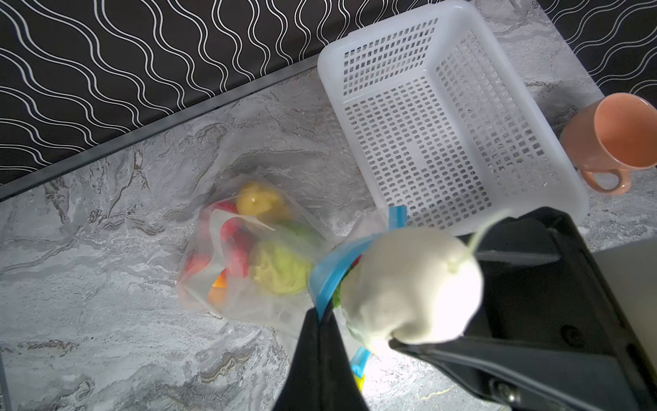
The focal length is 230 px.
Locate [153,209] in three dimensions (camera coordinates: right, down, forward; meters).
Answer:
(-0.279, 0.028, 0.379)

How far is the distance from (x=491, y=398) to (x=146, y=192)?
1.557ft

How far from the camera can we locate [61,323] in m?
0.343

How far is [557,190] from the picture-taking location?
318 mm

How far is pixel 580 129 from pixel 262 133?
0.526m

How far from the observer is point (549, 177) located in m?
0.324

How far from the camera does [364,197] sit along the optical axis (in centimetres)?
39.7

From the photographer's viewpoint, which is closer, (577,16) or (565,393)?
(565,393)

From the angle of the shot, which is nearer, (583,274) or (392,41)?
(583,274)

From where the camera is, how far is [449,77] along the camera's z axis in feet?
1.344

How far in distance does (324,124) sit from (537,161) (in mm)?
328

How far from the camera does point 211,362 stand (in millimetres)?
342

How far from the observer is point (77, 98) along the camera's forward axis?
337mm

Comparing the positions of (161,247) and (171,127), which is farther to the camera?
(171,127)

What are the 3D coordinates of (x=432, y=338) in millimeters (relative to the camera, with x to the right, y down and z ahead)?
(42, 52, 88)

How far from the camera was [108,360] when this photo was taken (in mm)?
337

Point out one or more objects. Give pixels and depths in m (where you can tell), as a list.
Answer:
- yellow potato (259, 203): 0.336 m
- yellow slider (358, 380)
- green cabbage (281, 266): 0.298 m
- white perforated basket (444, 117): 0.424 m
- clear zip-top bag (249, 256)

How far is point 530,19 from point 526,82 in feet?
0.477
